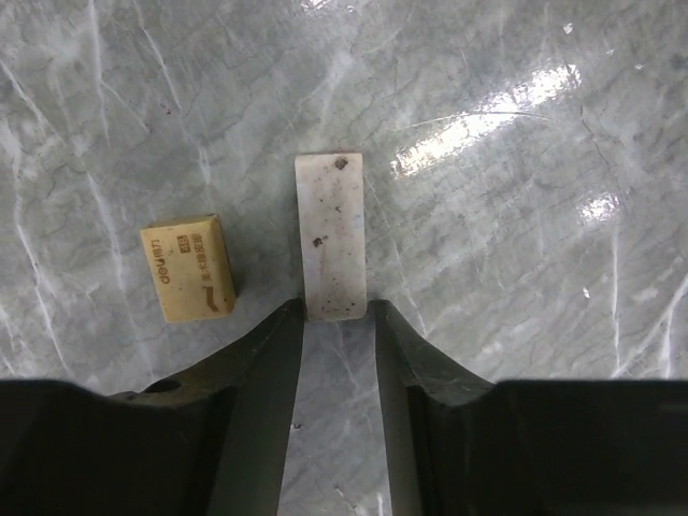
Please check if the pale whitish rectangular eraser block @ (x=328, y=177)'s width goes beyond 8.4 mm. Yep.
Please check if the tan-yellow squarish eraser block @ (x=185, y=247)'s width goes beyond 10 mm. Yep.
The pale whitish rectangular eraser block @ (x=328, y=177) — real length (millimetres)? Roughly 53 mm.
